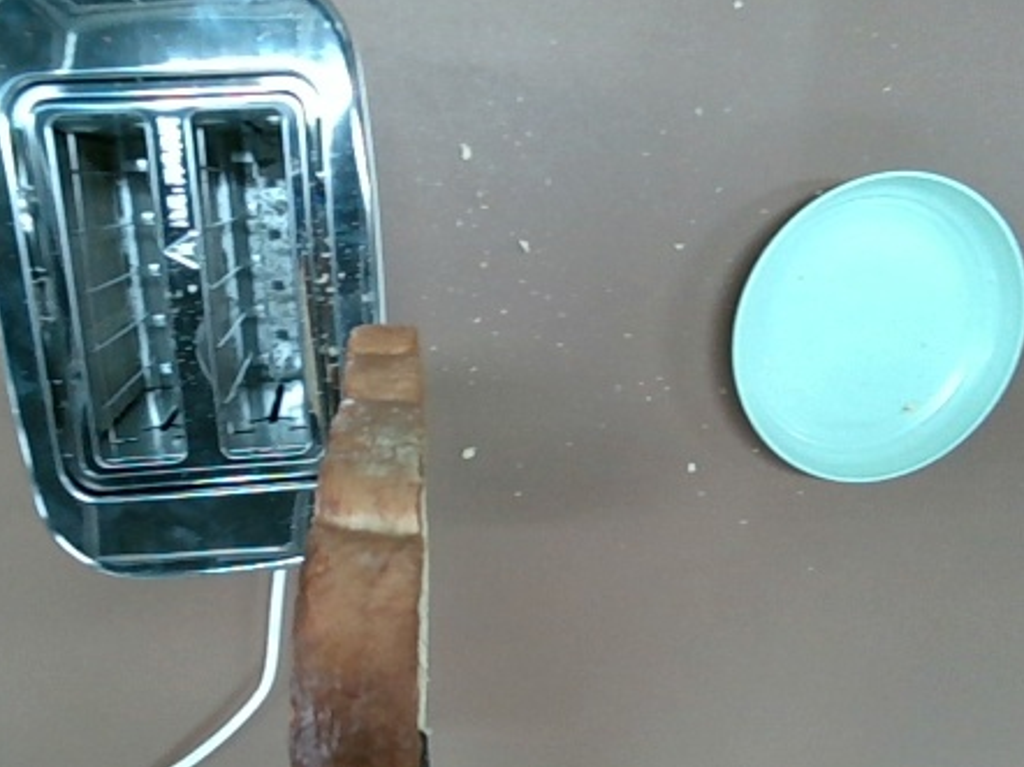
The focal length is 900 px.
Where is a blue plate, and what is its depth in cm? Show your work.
Pixel: (883, 313)
Opposite edges: (766, 442), (997, 210)
Apparent span = sqrt((997 - 766)^2 + (442 - 210)^2) = 327 px
Real span: about 19.9 cm
Depth = focal length * real span / apparent span = 900 * 19.9 / 327 = 54.8 cm
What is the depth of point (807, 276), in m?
0.569
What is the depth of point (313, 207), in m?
0.355
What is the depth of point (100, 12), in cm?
32.6
